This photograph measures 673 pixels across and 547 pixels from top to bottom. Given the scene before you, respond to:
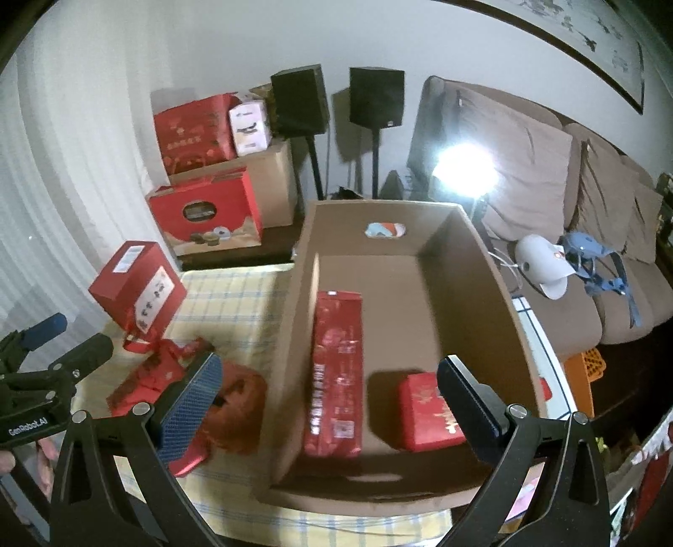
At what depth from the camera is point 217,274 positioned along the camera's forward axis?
41.6 centimetres

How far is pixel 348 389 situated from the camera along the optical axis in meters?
0.251

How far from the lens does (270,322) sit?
13.56 inches

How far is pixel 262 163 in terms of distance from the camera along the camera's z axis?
63.5 centimetres

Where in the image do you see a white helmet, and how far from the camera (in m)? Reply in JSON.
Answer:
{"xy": [543, 265], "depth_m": 0.554}

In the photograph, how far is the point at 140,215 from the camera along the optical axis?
0.493 m

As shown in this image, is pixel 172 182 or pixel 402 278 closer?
pixel 402 278

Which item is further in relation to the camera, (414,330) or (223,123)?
(223,123)

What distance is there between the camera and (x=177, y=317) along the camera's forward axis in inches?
13.99

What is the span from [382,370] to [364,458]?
0.352 ft

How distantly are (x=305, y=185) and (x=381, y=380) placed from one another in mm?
912

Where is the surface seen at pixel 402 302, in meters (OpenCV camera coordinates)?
(0.100, 0.029, 0.355)

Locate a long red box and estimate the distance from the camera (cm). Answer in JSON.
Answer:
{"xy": [339, 375], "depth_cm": 26.1}

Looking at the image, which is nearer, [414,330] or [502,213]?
[414,330]

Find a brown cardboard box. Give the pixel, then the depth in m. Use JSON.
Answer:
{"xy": [475, 269], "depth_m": 0.299}

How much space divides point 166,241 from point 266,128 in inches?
17.74

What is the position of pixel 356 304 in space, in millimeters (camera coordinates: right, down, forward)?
(32, 29, 330)

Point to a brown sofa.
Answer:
(568, 189)

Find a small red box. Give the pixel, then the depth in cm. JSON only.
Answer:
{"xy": [427, 410], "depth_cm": 19.5}

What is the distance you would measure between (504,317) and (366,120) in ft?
2.488

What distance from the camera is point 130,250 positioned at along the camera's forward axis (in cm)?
29.7

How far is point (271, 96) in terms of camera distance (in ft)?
2.043
